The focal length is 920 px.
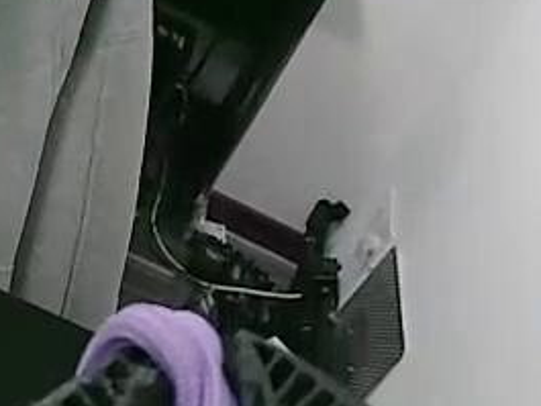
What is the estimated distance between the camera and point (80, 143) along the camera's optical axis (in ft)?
2.34

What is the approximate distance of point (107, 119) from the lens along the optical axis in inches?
28.51

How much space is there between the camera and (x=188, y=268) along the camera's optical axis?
211.2cm

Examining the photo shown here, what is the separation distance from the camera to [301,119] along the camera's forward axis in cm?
226.8

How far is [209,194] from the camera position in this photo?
7.832 feet

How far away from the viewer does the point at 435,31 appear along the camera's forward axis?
2087 mm

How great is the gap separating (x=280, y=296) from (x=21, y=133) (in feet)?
4.96

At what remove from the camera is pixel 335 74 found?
2182 mm

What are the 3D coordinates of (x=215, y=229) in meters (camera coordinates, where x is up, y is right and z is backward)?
(-0.066, -0.137, -2.282)

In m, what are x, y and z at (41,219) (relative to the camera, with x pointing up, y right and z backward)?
(-0.013, -0.177, -0.709)

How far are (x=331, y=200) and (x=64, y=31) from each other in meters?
1.74

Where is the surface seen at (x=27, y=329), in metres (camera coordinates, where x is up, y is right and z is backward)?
(-0.082, -0.157, -0.595)

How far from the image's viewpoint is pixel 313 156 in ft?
7.67

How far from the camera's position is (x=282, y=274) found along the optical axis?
2.28 m

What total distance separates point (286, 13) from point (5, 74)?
145.9 centimetres
